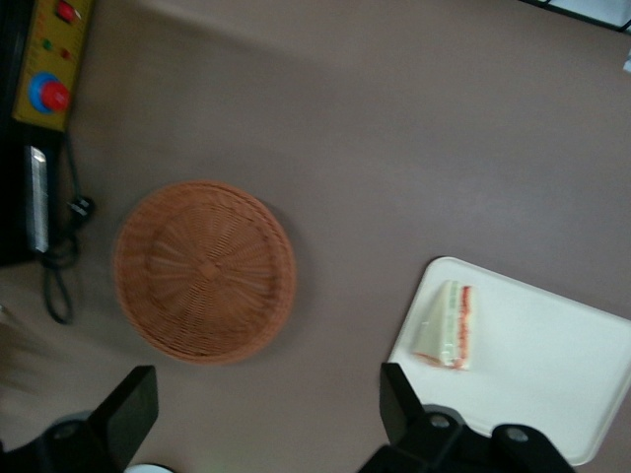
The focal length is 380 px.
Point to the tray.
(552, 373)
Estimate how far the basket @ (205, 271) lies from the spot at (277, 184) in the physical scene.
roughly 7.4 in
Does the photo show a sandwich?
yes
